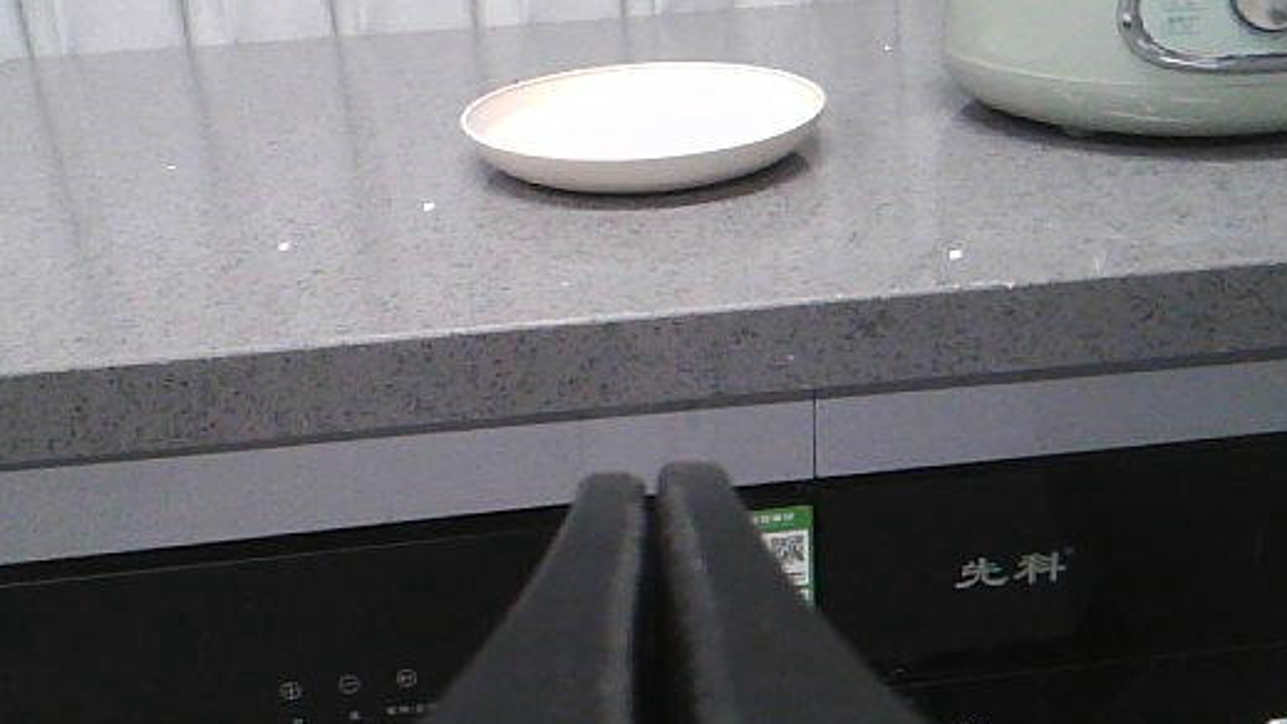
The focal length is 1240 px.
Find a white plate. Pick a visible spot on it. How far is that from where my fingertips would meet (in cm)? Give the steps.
Where the fingertips would meet: pixel (648, 556), depth ≈ 12.0 cm
White plate: pixel (628, 127), depth ≈ 70.9 cm
Ahead = object depth − fingertip depth = 70.9 − 12.0 = 58.9 cm
Right of the fingertips ≈ -1.0 cm
Down from the fingertips ≈ -9.8 cm
Straight-line distance = √(ahead² + right² + down²) = √(58.9² + (-1.0)² + (-9.8)²) = 59.7 cm
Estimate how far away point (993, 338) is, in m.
0.49
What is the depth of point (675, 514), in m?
0.11
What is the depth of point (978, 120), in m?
0.70
